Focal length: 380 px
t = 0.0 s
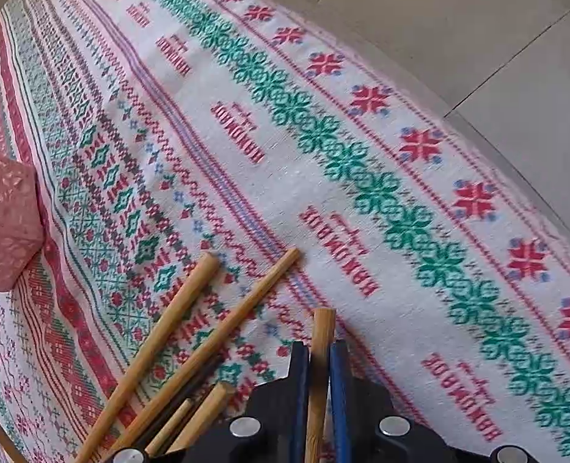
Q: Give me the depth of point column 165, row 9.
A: 20.0 cm.
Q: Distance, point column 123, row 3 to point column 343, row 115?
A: 21.0 cm.
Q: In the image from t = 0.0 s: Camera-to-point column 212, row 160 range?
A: 16.3 cm.
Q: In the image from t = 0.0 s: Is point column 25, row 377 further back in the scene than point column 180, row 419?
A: Yes.
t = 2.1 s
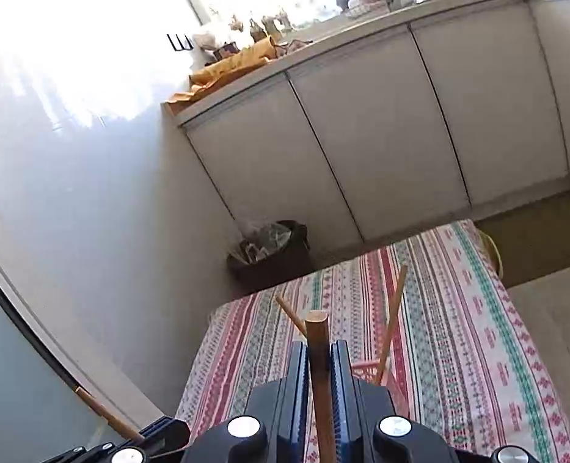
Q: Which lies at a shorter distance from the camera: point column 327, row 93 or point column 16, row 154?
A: Point column 16, row 154.
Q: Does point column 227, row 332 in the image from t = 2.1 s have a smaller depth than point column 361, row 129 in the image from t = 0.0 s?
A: No.
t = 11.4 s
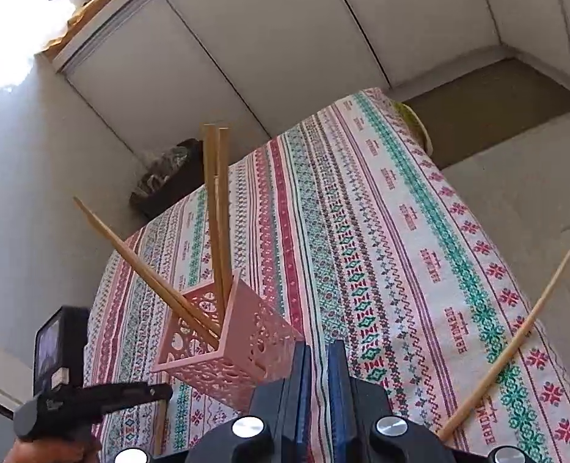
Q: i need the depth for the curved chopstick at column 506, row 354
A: 21.0 cm.
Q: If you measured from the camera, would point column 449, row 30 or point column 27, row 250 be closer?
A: Point column 27, row 250.
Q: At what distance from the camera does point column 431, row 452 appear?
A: 6.0 cm.
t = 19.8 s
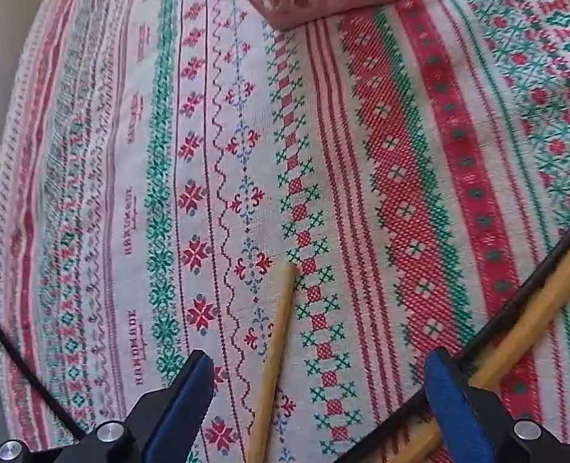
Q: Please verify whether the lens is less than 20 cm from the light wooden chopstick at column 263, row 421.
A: Yes.
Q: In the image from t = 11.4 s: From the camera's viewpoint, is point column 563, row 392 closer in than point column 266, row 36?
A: Yes.
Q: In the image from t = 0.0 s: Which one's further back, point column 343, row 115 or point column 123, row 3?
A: Point column 123, row 3.
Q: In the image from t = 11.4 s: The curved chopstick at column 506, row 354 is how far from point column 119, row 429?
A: 42.3 cm.
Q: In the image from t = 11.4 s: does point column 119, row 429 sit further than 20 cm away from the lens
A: Yes.
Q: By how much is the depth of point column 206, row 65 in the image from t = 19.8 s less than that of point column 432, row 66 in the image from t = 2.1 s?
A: 78.2 cm.
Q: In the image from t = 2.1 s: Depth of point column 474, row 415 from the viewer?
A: 35.7 cm.
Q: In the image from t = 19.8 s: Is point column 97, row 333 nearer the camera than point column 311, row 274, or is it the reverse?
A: Point column 311, row 274.
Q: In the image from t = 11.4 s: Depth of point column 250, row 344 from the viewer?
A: 26.1 cm.
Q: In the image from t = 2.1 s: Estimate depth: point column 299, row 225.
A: 117.2 cm.
